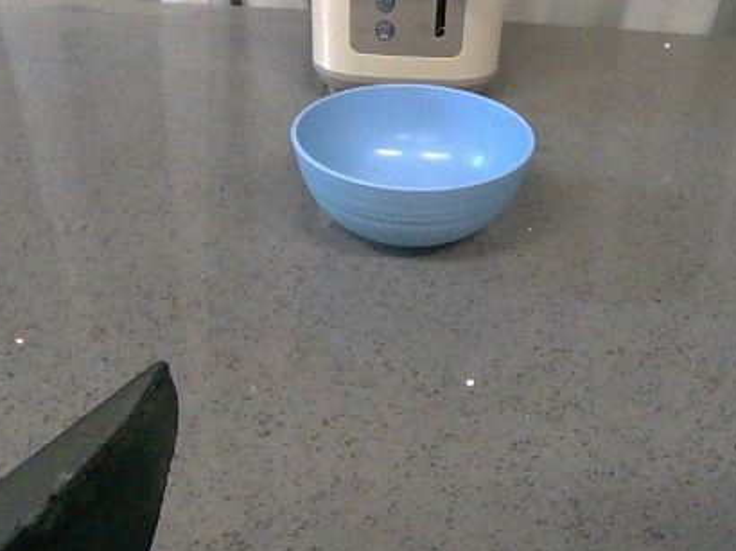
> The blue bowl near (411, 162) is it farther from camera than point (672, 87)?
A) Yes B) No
B
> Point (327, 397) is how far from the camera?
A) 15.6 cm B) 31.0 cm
B
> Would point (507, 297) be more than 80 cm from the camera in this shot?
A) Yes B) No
B
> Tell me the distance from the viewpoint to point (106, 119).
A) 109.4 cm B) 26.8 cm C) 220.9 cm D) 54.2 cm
D
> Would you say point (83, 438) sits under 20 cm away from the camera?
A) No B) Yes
B
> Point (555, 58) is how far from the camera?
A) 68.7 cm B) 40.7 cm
A
